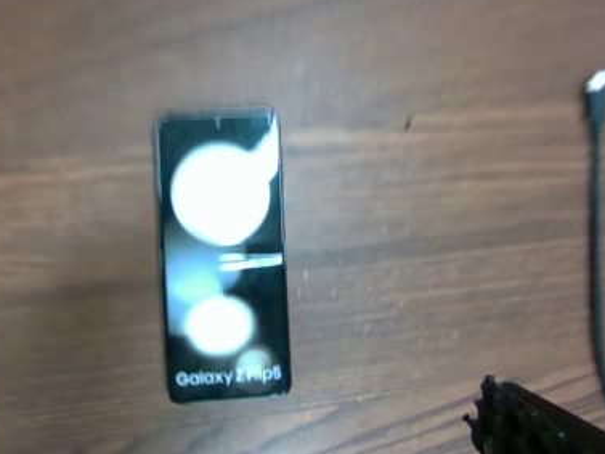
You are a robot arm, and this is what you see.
(1) Q: how far are the fingertips from the phone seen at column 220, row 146?
A. 14.0 cm
B. 21.4 cm
C. 32.9 cm
D. 9.1 cm
Solution: B. 21.4 cm
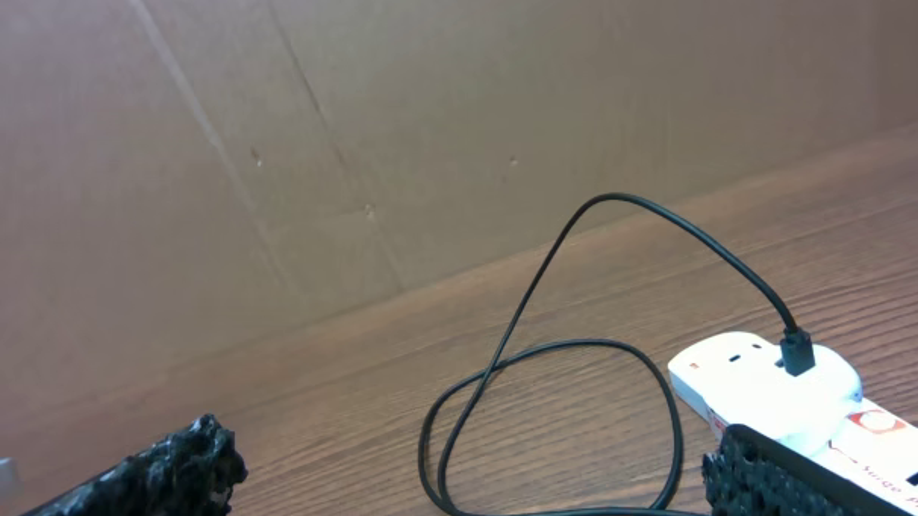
(2) Q: how far are the fingertips from the plug seen at column 796, row 342?
A. 36.4 cm
B. 21.2 cm
Solution: B. 21.2 cm
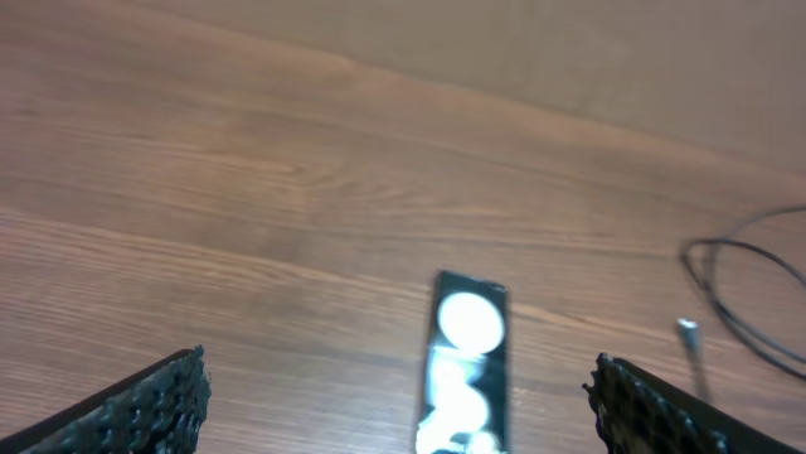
(3) Q: how far are the fingertips from the phone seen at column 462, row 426?
A. 17.0 cm
B. 24.2 cm
Solution: B. 24.2 cm
